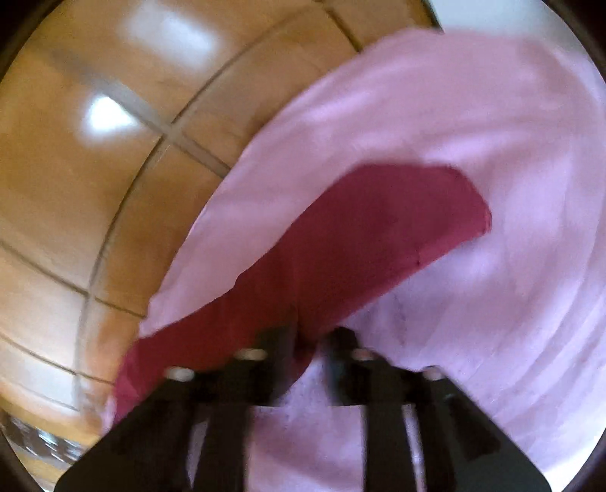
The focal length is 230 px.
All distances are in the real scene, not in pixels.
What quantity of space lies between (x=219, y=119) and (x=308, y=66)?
0.638 ft

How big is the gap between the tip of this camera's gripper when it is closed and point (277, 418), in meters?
0.093

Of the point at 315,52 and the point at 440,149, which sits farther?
the point at 315,52

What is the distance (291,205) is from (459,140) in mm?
171

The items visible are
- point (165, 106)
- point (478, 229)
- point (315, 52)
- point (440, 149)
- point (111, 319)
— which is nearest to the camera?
point (478, 229)

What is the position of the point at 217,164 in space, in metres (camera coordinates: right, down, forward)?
(-0.149, -0.160, 0.378)

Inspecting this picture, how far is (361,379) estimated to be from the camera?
7.5 centimetres

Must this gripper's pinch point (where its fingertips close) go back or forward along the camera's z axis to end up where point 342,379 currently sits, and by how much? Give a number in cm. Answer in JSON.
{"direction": "back", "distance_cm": 5.1}

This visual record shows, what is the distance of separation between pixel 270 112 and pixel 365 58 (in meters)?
0.204

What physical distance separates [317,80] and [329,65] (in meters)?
0.046

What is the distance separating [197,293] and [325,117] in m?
0.284

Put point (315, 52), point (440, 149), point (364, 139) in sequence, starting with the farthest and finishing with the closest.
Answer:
point (315, 52) → point (364, 139) → point (440, 149)

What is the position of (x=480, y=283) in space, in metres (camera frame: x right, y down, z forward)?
(0.098, 0.016, 0.100)

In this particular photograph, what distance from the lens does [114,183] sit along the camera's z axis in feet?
0.965

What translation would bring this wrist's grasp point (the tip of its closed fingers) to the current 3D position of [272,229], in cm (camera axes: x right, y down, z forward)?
(-3.1, -6.1, 10.8)

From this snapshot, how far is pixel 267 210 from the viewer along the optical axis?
254 millimetres

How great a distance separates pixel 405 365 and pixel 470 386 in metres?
0.041

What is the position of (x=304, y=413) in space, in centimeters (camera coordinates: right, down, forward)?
(0.2, 11.1, 13.6)

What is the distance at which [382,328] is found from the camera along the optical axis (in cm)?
13.0

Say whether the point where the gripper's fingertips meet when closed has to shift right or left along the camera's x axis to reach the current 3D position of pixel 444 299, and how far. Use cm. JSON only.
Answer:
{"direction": "right", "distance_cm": 7.9}

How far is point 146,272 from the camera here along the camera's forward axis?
16.38 inches

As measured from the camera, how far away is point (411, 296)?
0.411 ft

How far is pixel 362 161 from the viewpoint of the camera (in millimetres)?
196

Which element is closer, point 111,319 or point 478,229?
point 478,229

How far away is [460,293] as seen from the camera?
10.6 centimetres

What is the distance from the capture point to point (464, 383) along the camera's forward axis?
0.274ft

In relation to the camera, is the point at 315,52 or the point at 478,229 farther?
the point at 315,52
